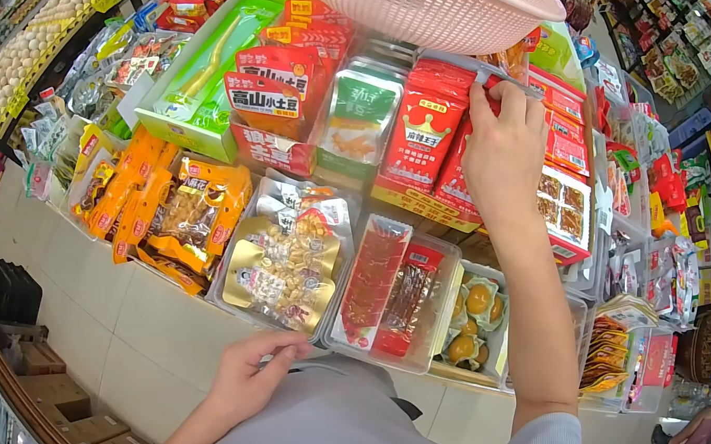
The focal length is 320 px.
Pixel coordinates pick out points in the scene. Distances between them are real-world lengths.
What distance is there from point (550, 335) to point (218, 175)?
47.2 cm

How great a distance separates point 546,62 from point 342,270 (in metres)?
0.46

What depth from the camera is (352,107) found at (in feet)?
1.08

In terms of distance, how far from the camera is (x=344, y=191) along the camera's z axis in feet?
1.36

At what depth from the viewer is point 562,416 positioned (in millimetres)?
228

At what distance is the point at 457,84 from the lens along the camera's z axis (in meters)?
0.30

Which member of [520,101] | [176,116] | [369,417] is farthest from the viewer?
[176,116]

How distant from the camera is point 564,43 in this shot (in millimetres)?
357

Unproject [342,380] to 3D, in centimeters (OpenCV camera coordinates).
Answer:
(-2.0, 21.8, 40.5)

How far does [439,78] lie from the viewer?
30.4cm

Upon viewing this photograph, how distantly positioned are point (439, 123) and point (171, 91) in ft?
1.16

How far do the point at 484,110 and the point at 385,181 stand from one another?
135 millimetres

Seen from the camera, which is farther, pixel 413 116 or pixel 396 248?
pixel 396 248

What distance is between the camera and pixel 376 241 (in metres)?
0.43

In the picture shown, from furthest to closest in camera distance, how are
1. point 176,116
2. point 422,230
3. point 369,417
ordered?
point 422,230 → point 176,116 → point 369,417

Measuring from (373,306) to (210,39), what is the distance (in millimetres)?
467

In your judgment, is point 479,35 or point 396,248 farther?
point 396,248

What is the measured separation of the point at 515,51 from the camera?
13.89 inches

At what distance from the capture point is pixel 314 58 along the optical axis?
26.4cm

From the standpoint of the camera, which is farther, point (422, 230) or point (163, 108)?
point (422, 230)

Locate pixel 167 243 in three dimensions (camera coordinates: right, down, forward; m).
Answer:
(-0.285, 0.030, 0.427)

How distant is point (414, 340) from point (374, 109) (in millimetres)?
368

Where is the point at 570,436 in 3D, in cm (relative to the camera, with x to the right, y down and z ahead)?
(21.0, 20.9, 20.8)
